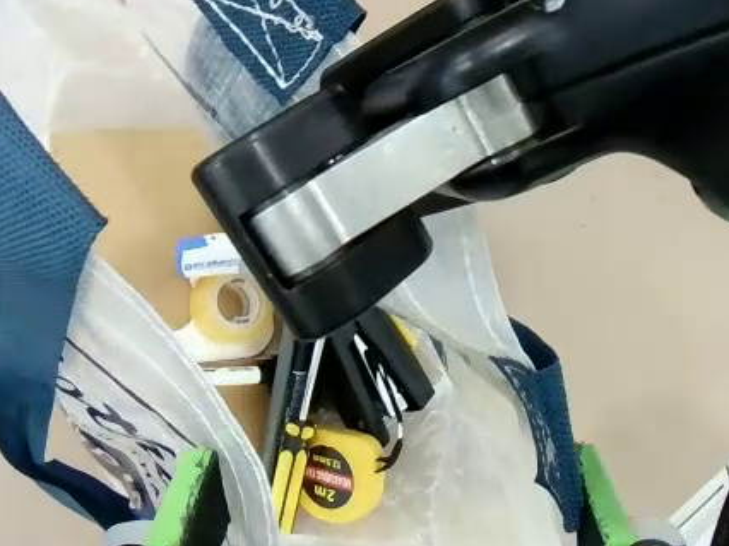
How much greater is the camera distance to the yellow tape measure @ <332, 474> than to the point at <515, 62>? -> About 271 mm.
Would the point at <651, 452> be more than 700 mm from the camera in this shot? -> No.
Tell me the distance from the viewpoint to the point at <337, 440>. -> It's 339 mm away.
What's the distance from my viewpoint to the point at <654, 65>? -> Roughly 60 mm.
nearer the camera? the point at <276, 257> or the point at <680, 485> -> The point at <276, 257>, by the look of it.
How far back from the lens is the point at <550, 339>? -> Maybe 461 mm.
